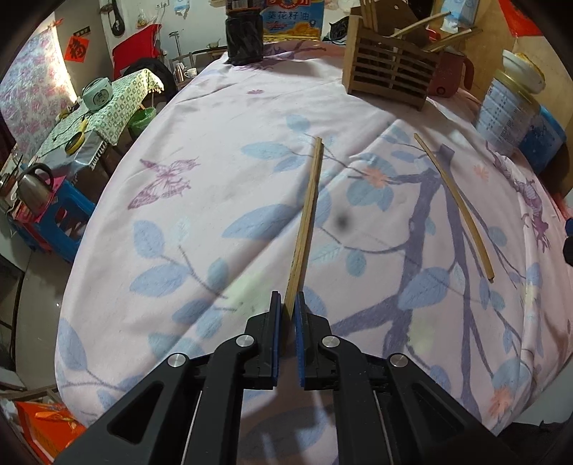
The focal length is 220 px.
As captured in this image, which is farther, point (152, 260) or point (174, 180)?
point (174, 180)

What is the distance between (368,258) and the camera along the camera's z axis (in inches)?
5.76

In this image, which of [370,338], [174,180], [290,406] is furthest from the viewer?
[174,180]

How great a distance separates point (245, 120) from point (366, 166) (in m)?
0.14

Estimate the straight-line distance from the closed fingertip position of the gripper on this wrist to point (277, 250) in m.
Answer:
0.04

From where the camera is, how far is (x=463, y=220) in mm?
170

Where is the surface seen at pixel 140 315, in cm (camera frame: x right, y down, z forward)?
(-9.8, 4.8, 11.7)

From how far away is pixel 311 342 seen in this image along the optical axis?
0.262 ft

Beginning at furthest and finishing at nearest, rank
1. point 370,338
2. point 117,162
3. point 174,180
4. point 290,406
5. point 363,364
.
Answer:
point 117,162
point 174,180
point 370,338
point 290,406
point 363,364

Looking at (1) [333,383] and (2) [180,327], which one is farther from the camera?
(2) [180,327]

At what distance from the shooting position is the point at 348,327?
123 mm

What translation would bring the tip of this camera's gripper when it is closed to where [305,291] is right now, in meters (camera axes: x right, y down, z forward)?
(0.011, -0.005, 0.004)

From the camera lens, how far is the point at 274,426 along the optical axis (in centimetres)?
9.1

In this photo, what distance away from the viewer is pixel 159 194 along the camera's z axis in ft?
0.55

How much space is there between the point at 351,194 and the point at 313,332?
0.12 meters

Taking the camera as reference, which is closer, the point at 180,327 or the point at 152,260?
the point at 180,327

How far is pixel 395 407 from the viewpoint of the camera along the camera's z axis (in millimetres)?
48

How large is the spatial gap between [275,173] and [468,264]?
19.1 centimetres

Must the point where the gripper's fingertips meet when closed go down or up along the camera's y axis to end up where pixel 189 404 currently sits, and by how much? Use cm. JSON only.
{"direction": "down", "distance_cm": 1.8}

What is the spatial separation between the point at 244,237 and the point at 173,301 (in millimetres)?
65

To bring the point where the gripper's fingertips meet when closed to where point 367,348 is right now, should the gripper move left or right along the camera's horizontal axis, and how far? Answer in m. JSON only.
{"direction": "right", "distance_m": 0.049}

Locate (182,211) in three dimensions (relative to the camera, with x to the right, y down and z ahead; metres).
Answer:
(-0.083, -0.025, 0.159)

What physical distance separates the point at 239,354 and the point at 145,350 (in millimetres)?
86

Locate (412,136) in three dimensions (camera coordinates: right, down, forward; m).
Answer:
(0.165, -0.143, 0.233)

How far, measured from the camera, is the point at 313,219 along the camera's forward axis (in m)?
0.16

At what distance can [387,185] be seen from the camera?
0.18 metres

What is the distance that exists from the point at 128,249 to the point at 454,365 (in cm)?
26.0
